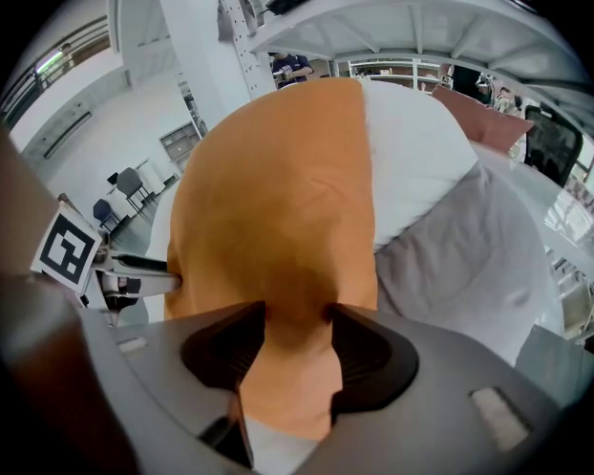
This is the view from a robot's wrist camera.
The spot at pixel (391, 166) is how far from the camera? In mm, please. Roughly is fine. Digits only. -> 157
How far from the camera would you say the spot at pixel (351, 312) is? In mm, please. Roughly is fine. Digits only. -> 72
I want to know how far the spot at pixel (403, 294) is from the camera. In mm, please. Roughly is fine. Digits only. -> 152
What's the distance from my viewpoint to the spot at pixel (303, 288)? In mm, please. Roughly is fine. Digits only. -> 92
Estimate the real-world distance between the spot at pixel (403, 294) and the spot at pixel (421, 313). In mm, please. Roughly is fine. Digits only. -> 33
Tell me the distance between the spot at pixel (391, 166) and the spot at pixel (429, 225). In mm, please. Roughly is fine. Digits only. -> 91
